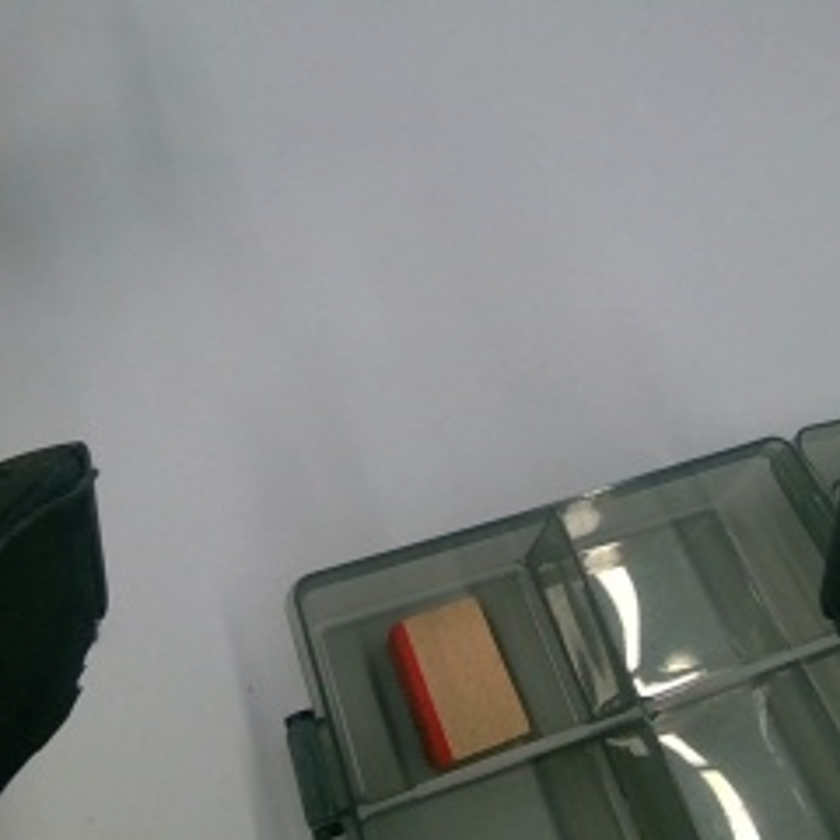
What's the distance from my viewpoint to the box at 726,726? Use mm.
Close to 198 millimetres.

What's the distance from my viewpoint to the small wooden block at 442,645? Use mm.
Close to 190 millimetres.

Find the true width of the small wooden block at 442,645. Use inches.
roughly 0.9 inches

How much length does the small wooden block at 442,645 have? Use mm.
It's 34 millimetres long.

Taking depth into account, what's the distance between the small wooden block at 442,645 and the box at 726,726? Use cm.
My estimate is 7.9 centimetres.

